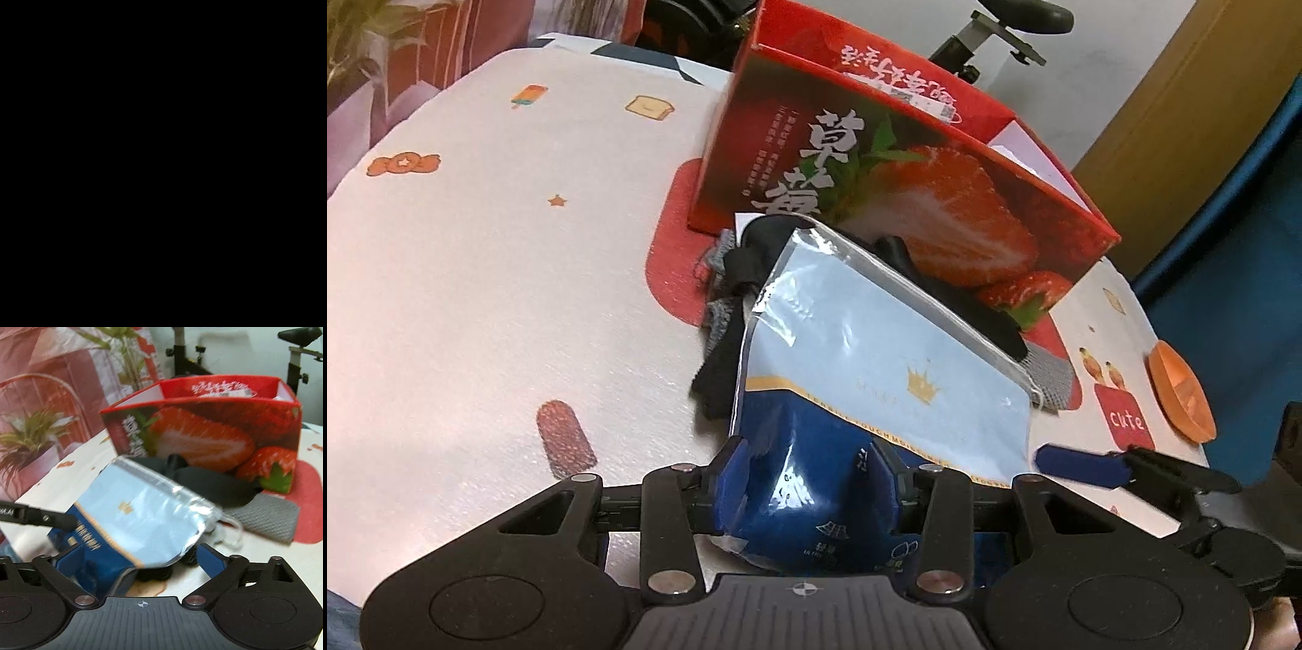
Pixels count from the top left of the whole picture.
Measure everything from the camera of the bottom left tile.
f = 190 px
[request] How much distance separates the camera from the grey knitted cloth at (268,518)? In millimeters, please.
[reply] 178 millimeters.
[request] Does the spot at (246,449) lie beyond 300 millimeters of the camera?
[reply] Nope.
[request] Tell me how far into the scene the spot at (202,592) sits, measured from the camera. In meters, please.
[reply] 0.061 meters.
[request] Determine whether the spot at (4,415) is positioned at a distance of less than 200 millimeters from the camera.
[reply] Nope.
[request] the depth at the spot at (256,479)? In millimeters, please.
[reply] 242 millimeters.
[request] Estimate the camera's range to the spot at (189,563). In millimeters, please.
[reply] 178 millimeters.
